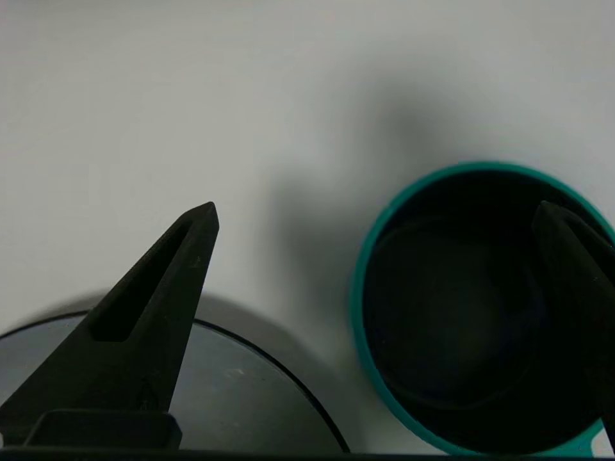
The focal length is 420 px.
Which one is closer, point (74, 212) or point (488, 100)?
point (74, 212)

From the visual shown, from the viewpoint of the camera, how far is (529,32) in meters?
0.284

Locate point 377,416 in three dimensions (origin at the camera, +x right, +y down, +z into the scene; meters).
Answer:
(0.037, 0.097, 0.214)

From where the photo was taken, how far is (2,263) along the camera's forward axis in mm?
218

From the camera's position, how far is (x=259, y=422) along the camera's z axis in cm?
20.0

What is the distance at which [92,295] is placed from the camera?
0.217 meters

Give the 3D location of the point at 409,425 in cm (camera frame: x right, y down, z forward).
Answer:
(4.1, 7.8, 16.3)

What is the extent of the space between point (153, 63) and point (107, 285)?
5.21 inches

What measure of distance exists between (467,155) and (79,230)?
0.228 meters

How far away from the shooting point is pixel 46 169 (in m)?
0.232

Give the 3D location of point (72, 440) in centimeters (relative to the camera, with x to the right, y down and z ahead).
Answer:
(-3.3, 2.9, 6.0)

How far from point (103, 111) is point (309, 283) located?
15.1 cm

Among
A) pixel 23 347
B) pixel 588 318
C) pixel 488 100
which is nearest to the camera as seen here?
pixel 588 318

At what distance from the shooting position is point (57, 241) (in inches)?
8.79

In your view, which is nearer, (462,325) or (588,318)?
(588,318)

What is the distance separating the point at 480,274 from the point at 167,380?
18.6cm

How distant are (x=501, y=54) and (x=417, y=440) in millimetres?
252

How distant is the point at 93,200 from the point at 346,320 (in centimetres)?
15.0

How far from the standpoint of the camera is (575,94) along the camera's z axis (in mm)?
273

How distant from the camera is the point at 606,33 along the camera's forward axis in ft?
0.933

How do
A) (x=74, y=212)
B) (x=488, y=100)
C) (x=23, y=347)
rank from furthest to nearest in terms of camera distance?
1. (x=488, y=100)
2. (x=74, y=212)
3. (x=23, y=347)

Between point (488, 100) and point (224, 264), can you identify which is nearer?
point (224, 264)

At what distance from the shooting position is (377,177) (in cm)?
25.0
